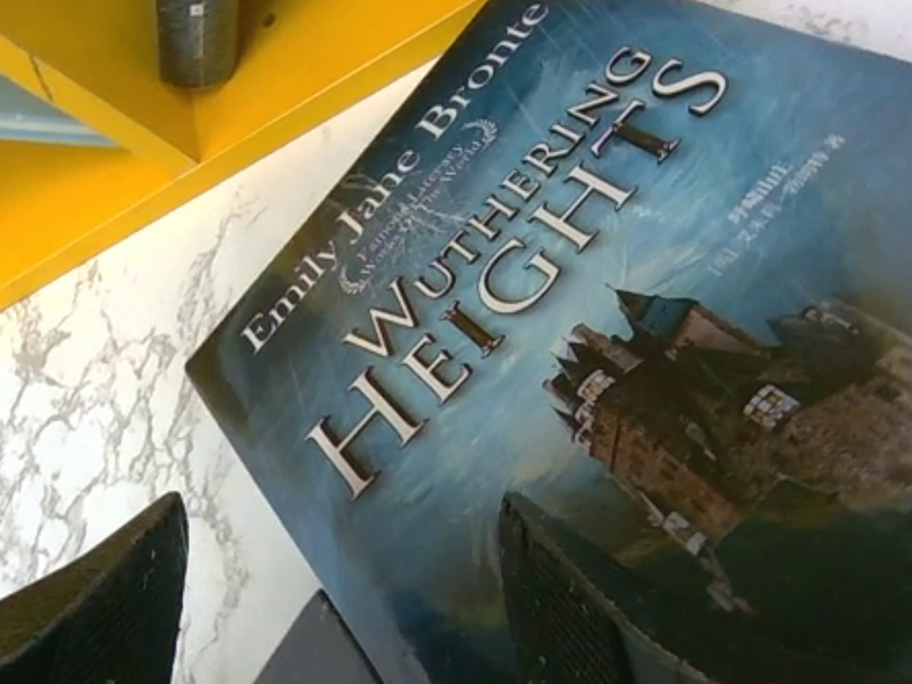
Which way, right or left, should you tell someone standing in front of the camera and facing it to turn so the dark castle-cover book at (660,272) is straight ahead?
A: right
B: left
Answer: B: left
If the image is split into two equal columns numbered 0 and 1 from the left, which holds the dark castle-cover book, column 0 or column 1?
A: column 1
B: column 0
Answer: A: column 1
